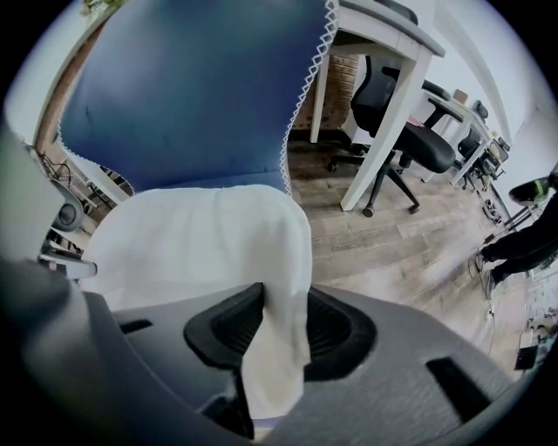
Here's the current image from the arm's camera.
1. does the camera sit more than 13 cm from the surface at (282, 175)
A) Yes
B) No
A) Yes
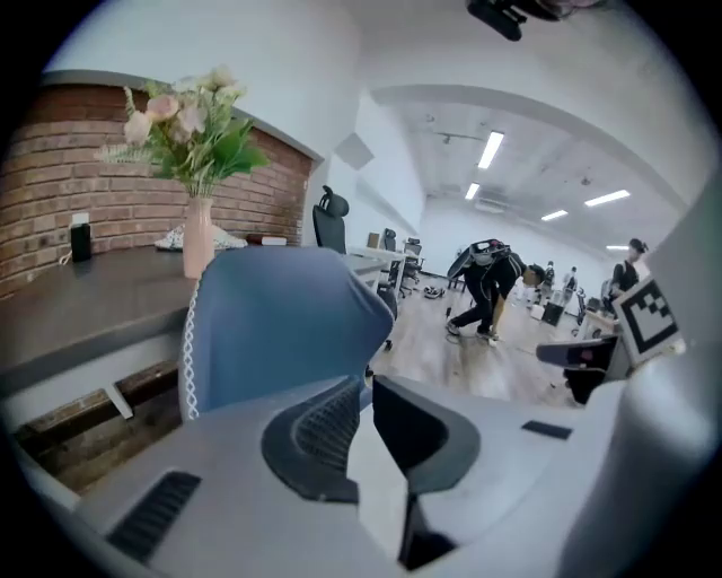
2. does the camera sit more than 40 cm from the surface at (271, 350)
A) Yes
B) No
B) No
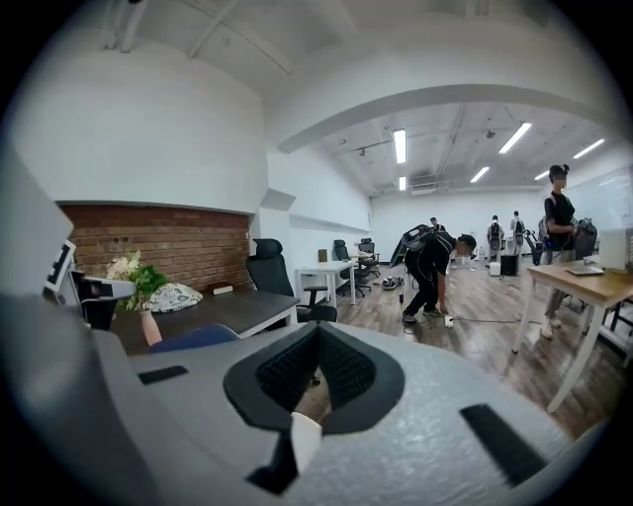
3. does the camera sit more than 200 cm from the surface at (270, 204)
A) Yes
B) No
B) No
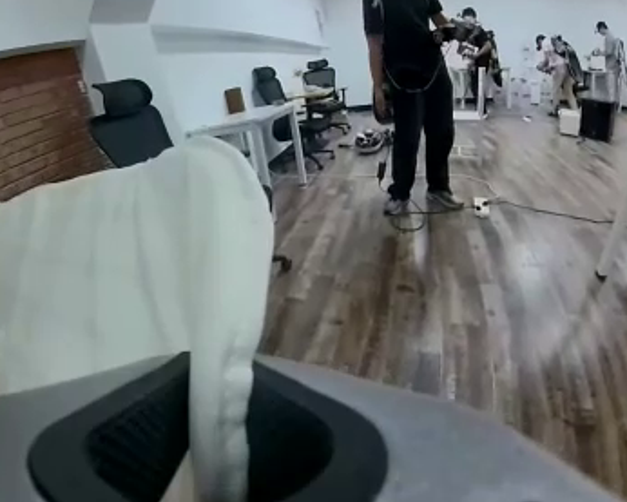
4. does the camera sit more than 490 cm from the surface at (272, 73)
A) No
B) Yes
A) No
